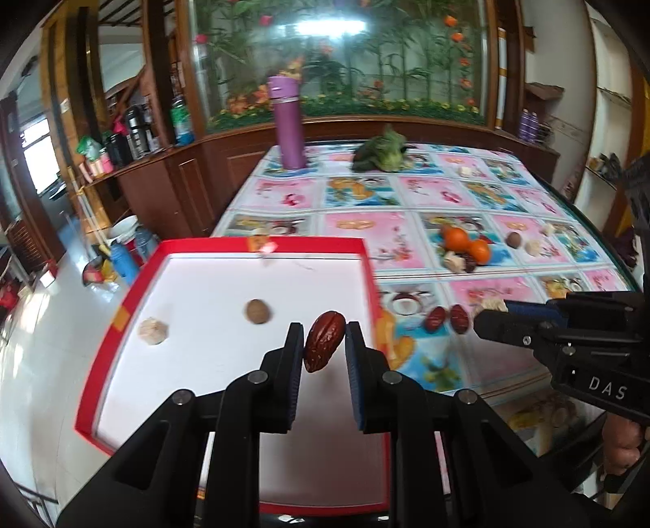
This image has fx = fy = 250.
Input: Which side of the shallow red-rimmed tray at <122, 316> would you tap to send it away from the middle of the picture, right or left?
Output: Right
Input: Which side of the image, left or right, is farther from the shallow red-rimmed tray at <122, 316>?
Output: Right
